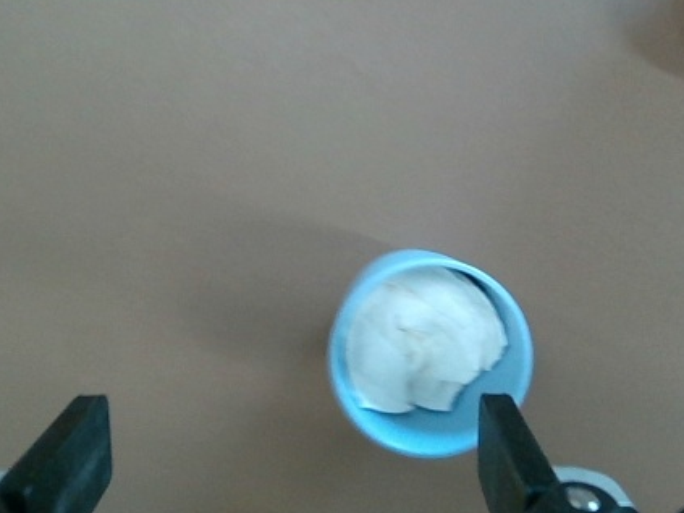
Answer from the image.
How far does the TCP still need to travel forward to reach the level of the cup at (430, 348)? Round it.
around 4 inches

Give me the side offset to the cup at (430, 348), measured from the fingertips. Round it.
2 inches to the right

